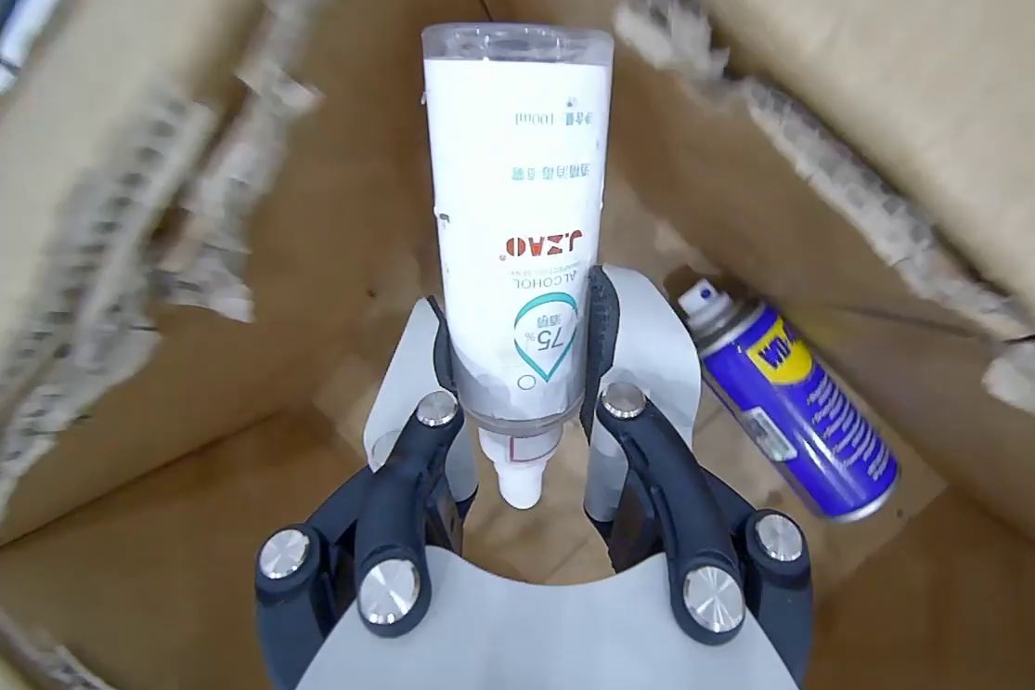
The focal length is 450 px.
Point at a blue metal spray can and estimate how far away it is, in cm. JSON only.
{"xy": [789, 410], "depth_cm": 18.0}
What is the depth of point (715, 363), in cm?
18.8
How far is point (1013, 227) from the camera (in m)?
0.06
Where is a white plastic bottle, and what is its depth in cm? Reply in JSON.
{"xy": [514, 187], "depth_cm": 9.0}
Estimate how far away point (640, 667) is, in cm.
6.1
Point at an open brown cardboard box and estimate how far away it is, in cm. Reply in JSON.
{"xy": [836, 1], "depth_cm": 6.3}
